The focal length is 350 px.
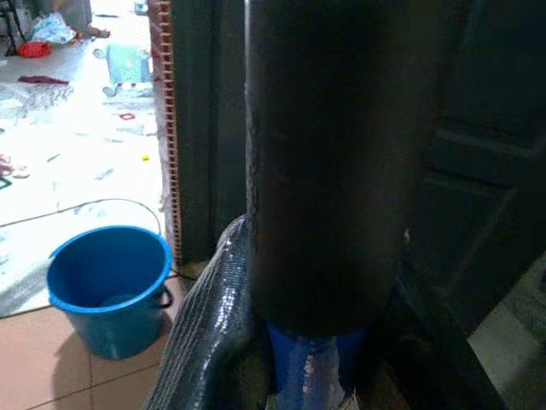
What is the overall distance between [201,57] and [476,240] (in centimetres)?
77.3

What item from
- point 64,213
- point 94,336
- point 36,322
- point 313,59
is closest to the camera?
point 313,59

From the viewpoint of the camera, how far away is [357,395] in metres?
0.069

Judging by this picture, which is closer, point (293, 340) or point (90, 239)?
point (293, 340)

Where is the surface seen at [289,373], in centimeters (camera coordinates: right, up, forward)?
(0.3, -3.2, 6.5)

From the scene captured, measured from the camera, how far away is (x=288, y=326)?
0.060 m

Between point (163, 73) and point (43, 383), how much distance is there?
776 millimetres

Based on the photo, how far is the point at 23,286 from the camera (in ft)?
3.337

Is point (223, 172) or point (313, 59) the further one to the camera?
point (223, 172)

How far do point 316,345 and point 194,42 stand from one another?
782 millimetres

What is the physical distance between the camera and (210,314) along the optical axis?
59 mm

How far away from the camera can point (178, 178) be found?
936 millimetres

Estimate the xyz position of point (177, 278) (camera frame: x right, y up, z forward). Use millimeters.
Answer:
(-299, -245, 1101)

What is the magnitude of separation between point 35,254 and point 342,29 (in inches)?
52.52

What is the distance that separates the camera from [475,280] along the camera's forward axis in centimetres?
89.8

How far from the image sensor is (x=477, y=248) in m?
0.854

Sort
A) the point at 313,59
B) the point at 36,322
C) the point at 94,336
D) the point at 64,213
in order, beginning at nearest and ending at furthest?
the point at 313,59, the point at 94,336, the point at 36,322, the point at 64,213

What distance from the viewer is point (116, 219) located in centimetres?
129.8

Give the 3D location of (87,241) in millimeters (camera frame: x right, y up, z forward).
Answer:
(-466, -103, 875)

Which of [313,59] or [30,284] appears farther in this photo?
[30,284]

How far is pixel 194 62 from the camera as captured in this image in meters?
0.760
